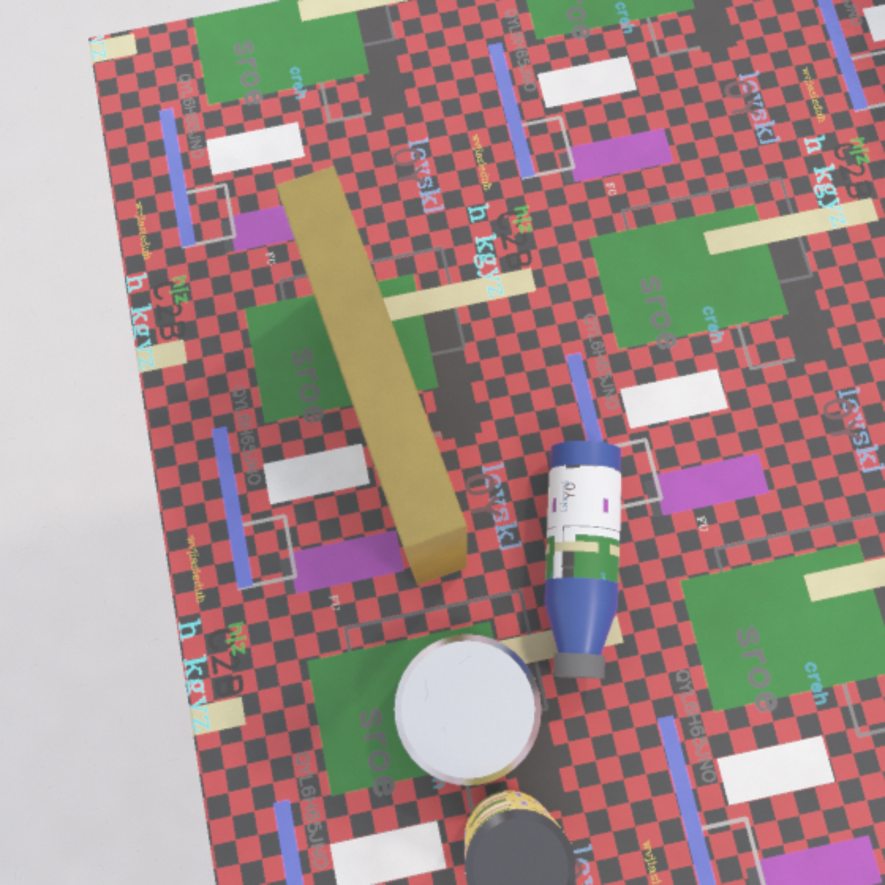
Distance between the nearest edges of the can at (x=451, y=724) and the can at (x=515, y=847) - 0.9 centimeters
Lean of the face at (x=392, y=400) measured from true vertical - 90 deg
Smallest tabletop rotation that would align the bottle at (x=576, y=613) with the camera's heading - 8 deg
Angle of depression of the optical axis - 76 deg
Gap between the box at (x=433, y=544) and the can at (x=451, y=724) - 3.8 centimeters
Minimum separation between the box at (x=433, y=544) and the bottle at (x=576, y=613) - 4.8 centimeters
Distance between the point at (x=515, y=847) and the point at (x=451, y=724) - 11.8 centimeters
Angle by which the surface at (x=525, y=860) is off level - 0 deg
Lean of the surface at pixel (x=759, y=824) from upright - 90 deg
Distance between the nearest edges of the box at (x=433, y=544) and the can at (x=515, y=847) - 13.2 centimeters
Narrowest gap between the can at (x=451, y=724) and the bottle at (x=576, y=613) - 1.2 centimeters
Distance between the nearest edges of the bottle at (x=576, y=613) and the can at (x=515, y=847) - 7.0 centimeters
